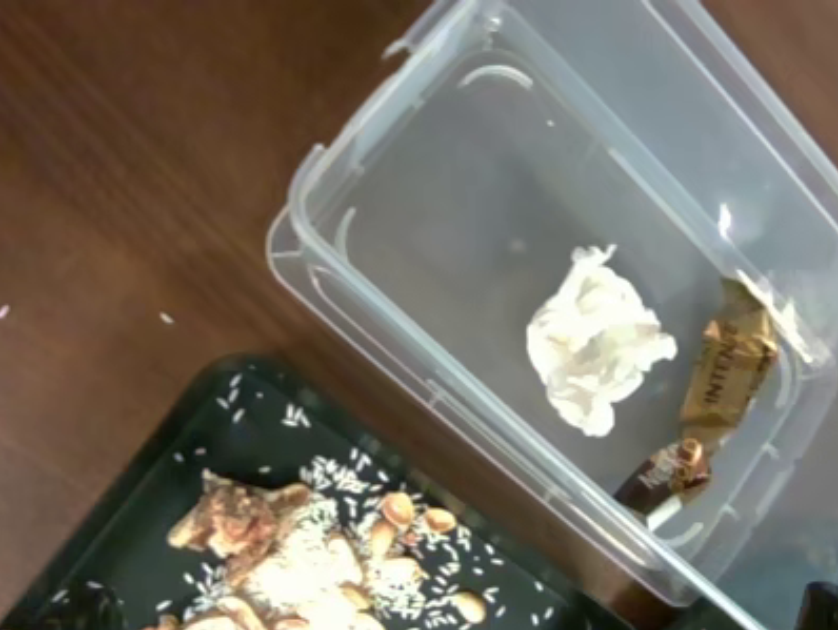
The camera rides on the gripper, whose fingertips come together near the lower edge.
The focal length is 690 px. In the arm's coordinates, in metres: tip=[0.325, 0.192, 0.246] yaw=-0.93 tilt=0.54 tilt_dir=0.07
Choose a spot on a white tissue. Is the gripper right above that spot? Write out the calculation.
White tissue: at (599, 340)
Where the gripper would land: (304, 444)
Offset right in the picture ~ 0.143 m
Offset up in the picture ~ 0.053 m
Picture right, in the arm's axes = (cos(yaw), sin(yaw)) = (cos(-0.93), sin(-0.93)) = (0.598, -0.802)
Picture up, in the arm's axes = (-sin(yaw), cos(yaw)) = (0.802, 0.598)
Move = offset right * picture right + offset up * picture up = 0.143 * (0.598, -0.802) + 0.053 * (0.802, 0.598) = (0.128, -0.083) m
Goal = tip + move = (0.325, 0.192) + (0.128, -0.083) = (0.453, 0.109) m
Distance to move = sqrt(0.128**2 + (-0.083)**2) = 0.153 m
Lined up (within 0.02 m)? 0.153 >= 0.02, so no
